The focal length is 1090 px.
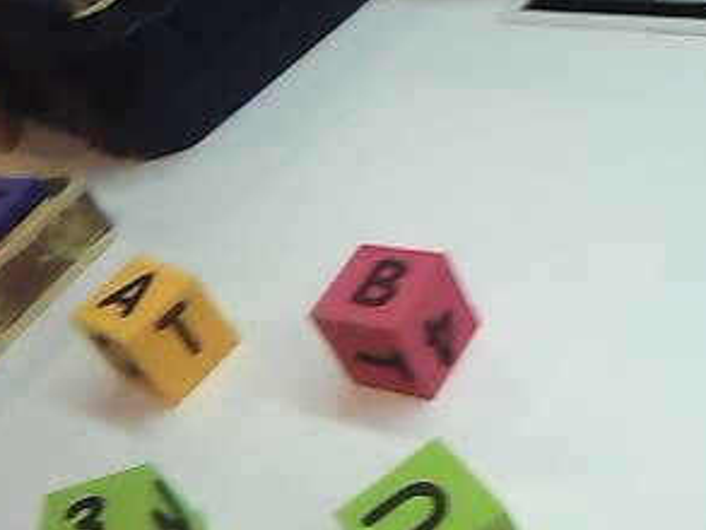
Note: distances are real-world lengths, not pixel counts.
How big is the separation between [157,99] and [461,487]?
0.436 meters

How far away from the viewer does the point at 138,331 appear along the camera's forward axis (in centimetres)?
56.4

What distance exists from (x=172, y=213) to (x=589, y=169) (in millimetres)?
280

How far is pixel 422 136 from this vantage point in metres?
0.690

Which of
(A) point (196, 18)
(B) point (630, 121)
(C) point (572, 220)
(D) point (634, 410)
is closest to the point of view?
(D) point (634, 410)

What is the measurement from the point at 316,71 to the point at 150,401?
304mm

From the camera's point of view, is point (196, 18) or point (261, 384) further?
point (196, 18)

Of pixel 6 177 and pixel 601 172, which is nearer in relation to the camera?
pixel 601 172

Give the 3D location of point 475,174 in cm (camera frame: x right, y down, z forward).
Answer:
(7.1, -5.3, 63.8)

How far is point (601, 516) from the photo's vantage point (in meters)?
0.431

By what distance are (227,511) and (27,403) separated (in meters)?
0.177

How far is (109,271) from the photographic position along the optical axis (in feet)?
2.344

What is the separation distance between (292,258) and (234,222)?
6.7cm

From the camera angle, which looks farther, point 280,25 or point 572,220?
point 280,25

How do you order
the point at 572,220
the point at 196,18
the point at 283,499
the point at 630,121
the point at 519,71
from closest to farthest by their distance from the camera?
the point at 283,499
the point at 572,220
the point at 630,121
the point at 519,71
the point at 196,18

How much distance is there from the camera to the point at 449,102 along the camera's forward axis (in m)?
0.707

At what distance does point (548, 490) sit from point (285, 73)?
453mm

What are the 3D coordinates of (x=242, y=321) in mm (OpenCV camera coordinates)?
(-61, 32, 623)

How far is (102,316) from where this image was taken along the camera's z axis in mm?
583

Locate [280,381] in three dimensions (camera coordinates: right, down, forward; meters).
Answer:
(-0.037, 0.060, 0.572)

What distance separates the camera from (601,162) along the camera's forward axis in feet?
1.974

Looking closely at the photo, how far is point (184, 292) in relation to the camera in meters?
0.577

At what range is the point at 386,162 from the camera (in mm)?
685
